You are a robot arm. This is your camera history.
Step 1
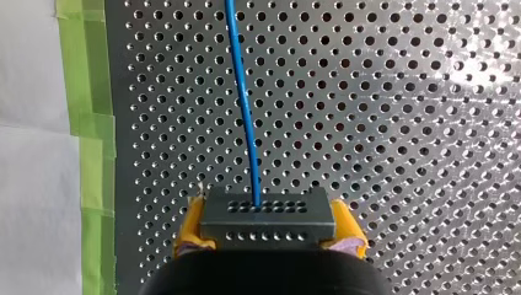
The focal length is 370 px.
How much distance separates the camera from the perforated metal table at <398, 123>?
The perforated metal table at <398, 123> has a depth from the camera of 353 millimeters.
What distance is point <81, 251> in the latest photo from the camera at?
Point <81, 251> in the latest photo is at a depth of 434 millimeters.
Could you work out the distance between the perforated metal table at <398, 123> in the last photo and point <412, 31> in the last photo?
The distance from the perforated metal table at <398, 123> in the last photo to point <412, 31> in the last photo is 83 millimeters.
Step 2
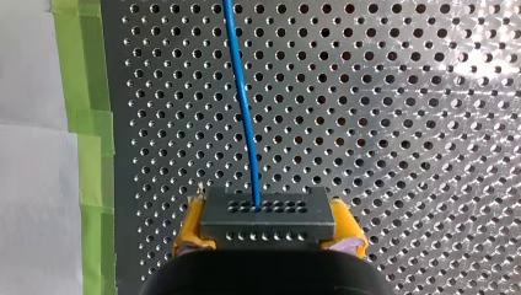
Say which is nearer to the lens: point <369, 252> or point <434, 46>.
In the comparison between point <369, 252> and point <434, 46>, the closer to the camera is point <434, 46>.
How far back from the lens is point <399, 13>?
The camera is separated from point <399, 13> by 323 millimeters.
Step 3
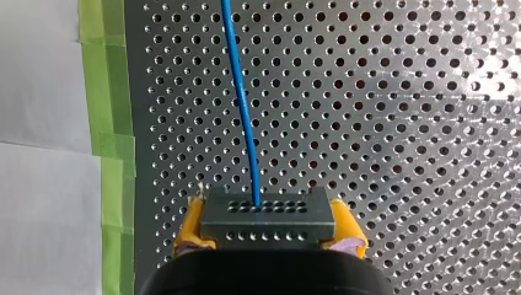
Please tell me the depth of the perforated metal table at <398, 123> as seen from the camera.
The distance between the lens and the perforated metal table at <398, 123> is 351 millimeters.
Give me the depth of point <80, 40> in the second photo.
Looking through the camera, point <80, 40> in the second photo is about 368 millimeters away.
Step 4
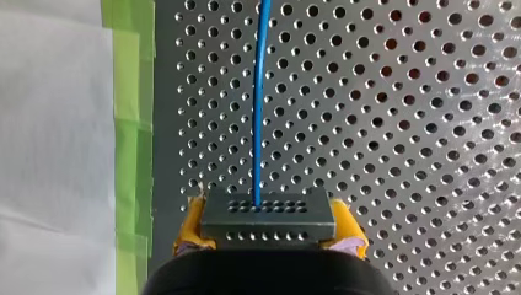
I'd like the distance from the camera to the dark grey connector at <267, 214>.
The camera sees the dark grey connector at <267, 214> at a depth of 115 millimeters.
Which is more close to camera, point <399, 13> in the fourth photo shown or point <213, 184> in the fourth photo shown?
Between point <399, 13> in the fourth photo shown and point <213, 184> in the fourth photo shown, the lens is nearest to point <399, 13> in the fourth photo shown.
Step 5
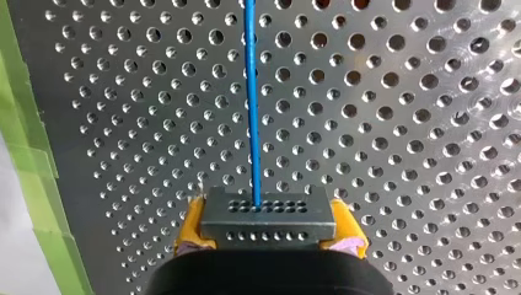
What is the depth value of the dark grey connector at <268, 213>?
The camera is separated from the dark grey connector at <268, 213> by 115 millimeters.
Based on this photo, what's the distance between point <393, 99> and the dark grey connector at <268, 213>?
The dark grey connector at <268, 213> lies at a distance from point <393, 99> of about 132 millimeters.
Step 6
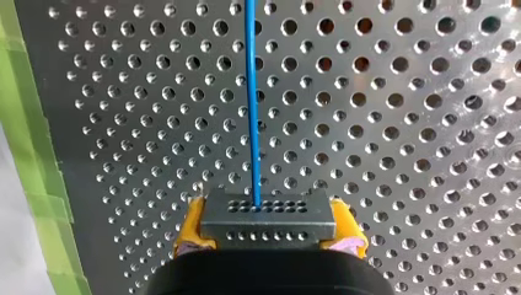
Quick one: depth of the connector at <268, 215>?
The picture puts the connector at <268, 215> at a depth of 114 millimeters.
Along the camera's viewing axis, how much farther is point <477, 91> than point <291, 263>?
Depth-wise, point <477, 91> exceeds point <291, 263> by 119 millimeters.
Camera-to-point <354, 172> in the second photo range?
Seen from the camera, point <354, 172> in the second photo lies at a depth of 364 millimeters.
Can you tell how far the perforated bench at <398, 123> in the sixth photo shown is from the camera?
The camera sees the perforated bench at <398, 123> in the sixth photo shown at a depth of 218 millimeters.
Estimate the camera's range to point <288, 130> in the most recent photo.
Seen from the camera, point <288, 130> in the most recent photo lies at a depth of 238 millimeters.
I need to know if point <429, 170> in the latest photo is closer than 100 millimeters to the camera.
No
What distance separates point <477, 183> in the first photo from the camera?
The camera depth at point <477, 183> in the first photo is 357 millimeters.
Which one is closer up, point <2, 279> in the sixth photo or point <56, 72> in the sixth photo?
From the camera's viewpoint, the closer of point <2, 279> in the sixth photo and point <56, 72> in the sixth photo is point <56, 72> in the sixth photo.
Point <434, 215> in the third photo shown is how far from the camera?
Point <434, 215> in the third photo shown sits 364 millimeters from the camera.
